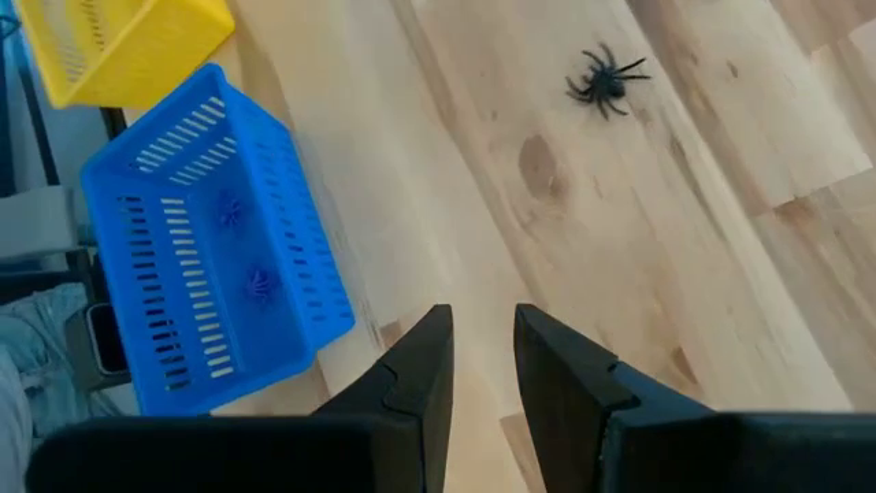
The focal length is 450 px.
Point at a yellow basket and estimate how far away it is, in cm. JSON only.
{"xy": [119, 48], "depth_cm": 24.4}
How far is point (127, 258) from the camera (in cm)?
24.5
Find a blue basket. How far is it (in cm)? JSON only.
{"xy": [233, 303], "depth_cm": 27.6}
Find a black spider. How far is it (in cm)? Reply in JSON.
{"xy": [607, 89], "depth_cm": 19.8}
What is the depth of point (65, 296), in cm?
67.6
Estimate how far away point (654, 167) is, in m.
0.191
